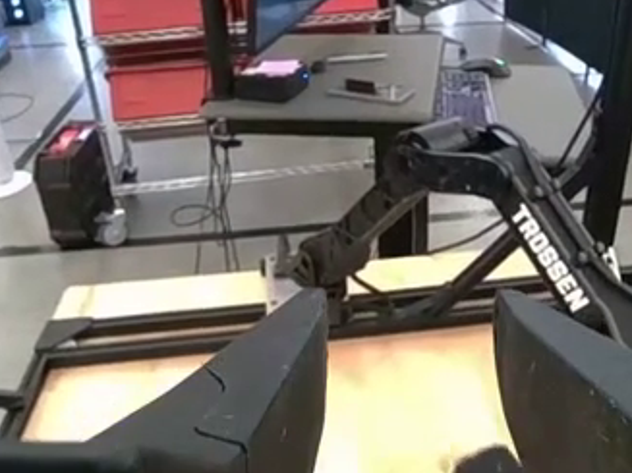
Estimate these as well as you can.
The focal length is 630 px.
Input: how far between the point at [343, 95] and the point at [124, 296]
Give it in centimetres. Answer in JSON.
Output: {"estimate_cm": 58}
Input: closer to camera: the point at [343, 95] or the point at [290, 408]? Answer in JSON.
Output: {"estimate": "point at [290, 408]"}
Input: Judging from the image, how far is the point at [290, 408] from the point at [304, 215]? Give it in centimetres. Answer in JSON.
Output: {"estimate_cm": 264}
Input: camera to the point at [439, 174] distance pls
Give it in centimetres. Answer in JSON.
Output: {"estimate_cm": 54}
